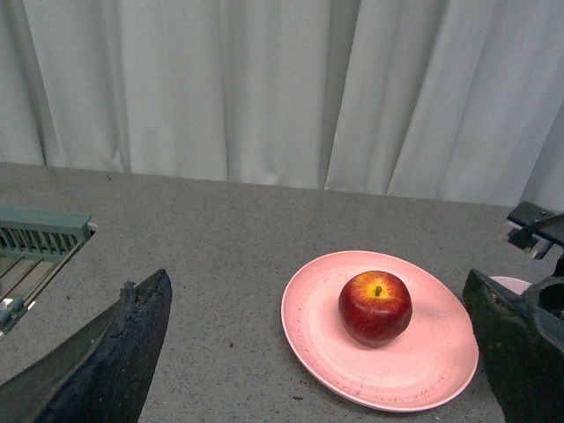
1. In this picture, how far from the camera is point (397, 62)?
0.585 m.
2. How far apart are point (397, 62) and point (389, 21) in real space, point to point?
0.066 m.
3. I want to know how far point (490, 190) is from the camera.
0.692 m.
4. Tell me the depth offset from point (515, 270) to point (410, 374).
-0.166 m.
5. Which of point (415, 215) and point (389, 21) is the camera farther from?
Point (415, 215).
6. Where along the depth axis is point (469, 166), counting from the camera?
0.671 m.
